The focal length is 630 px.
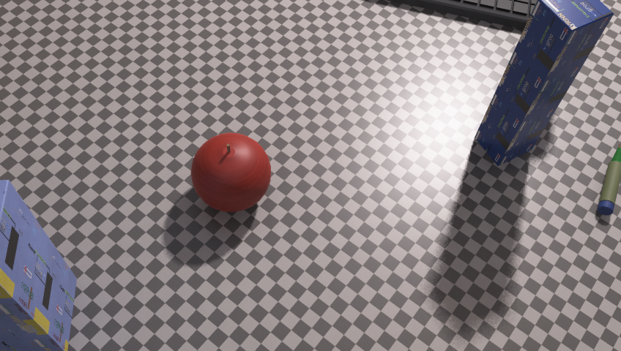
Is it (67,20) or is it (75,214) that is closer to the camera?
(75,214)

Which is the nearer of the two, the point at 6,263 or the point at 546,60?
the point at 6,263

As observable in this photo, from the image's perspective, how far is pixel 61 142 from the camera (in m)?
0.61

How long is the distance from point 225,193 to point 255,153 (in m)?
0.04

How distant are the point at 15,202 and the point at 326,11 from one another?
0.43m

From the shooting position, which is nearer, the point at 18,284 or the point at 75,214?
the point at 18,284

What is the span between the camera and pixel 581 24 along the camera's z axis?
18.39 inches

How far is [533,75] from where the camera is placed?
0.52 meters

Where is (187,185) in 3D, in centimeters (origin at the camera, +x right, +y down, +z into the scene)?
(-11.6, 0.9, 59.2)

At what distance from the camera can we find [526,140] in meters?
0.60

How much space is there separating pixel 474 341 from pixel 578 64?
0.24m

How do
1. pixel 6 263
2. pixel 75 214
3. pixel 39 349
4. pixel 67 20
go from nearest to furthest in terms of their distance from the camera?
pixel 6 263 < pixel 39 349 < pixel 75 214 < pixel 67 20

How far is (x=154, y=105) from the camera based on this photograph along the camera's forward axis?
0.64 metres

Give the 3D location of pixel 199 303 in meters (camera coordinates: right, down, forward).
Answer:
(-0.094, 0.109, 0.530)

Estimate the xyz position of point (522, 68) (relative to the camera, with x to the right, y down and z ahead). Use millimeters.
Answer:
(179, -90, 529)

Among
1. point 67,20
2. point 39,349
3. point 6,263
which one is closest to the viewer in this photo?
point 6,263

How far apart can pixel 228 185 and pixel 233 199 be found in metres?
0.01

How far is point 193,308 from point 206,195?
96 mm

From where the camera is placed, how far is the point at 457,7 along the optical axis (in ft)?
2.36

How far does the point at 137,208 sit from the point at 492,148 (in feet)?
1.13

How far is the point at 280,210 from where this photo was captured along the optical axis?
0.58 meters

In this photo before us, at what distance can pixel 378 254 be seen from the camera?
0.56 meters

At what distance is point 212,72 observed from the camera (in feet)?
2.19
